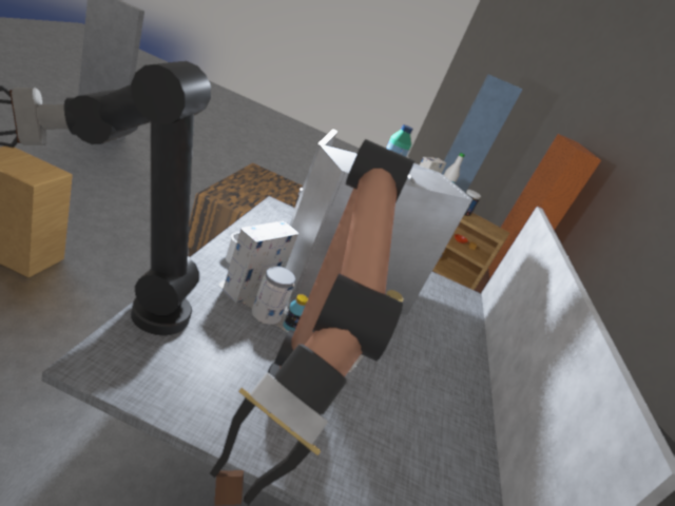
How do the jar seen at [273, 295] and the cube seen at [229, 487] compare, which is closer to the camera?
the cube

Can you tell how far the bottle seen at [294, 312] is from the camera?
roughly 46.9 in

distance camera the box seen at [257, 257]
roughly 47.0 in

Which has the lower depth value, the spot at pixel [365, 344] or the spot at pixel [305, 255]?
the spot at pixel [365, 344]

How do the spot at pixel [217, 255] and the spot at pixel [256, 258] compare, which is closer to the camera?
the spot at pixel [256, 258]

